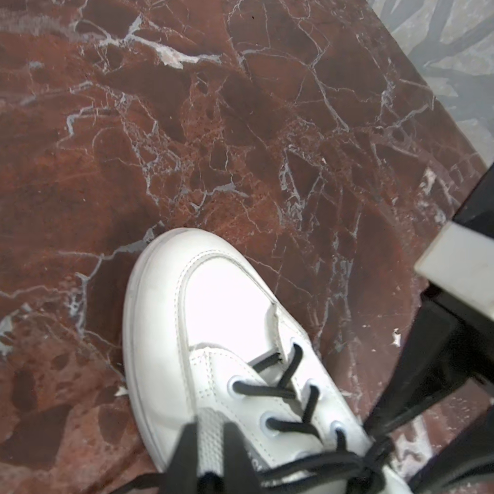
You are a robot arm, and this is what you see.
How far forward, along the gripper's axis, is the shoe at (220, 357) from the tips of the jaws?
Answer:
5 centimetres.
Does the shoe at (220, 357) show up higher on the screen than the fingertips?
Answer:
Yes.
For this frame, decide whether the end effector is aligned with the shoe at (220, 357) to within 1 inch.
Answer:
Yes
